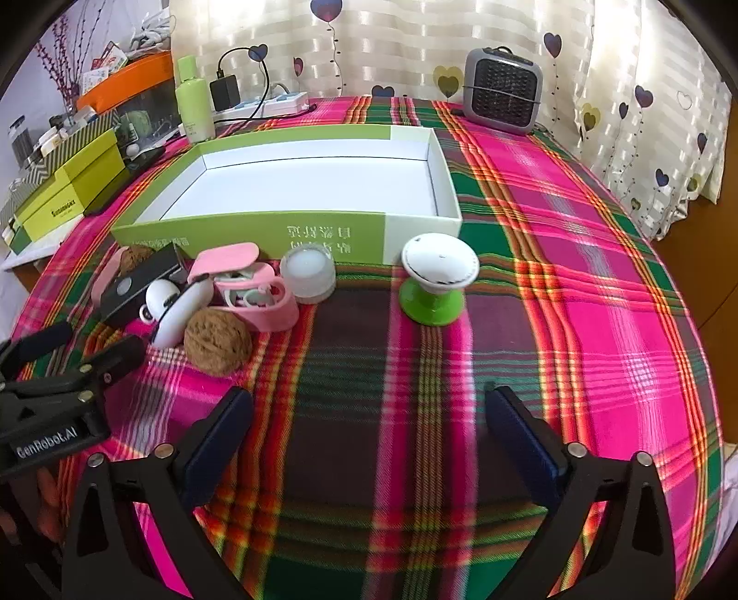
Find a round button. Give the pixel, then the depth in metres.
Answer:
[124,285], 0.126 metres

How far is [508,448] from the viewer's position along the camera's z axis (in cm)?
8.5

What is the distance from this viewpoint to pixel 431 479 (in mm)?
92

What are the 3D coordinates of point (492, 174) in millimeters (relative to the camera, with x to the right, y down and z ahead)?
(121, -130, 231)

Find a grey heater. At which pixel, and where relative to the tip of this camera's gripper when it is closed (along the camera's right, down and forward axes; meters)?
[503, 90], offset (0.194, -0.350, 0.151)

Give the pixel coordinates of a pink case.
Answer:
(252, 291)

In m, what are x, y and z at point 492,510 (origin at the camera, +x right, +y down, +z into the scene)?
(0.049, 0.078, 0.082)

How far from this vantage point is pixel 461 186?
0.21 meters

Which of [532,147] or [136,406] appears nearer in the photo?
[136,406]

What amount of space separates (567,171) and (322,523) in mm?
418

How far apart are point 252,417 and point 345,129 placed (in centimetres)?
24.2

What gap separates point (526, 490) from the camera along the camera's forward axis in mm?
85

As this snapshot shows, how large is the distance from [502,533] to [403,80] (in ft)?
2.14

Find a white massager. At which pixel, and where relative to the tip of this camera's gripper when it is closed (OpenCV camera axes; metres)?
[177, 312], offset (-0.090, -0.035, -0.018)

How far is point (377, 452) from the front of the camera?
100 millimetres

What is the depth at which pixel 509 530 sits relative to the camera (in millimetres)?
75

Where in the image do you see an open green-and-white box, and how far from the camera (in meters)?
(322,235), 0.147 meters

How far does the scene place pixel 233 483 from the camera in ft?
0.29

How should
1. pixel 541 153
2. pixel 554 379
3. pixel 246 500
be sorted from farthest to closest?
pixel 541 153, pixel 554 379, pixel 246 500

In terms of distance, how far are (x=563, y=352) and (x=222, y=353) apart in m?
0.16

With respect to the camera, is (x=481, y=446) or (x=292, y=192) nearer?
(x=481, y=446)

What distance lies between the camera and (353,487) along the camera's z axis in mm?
92

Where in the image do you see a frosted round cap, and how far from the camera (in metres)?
[308,273], 0.133 metres
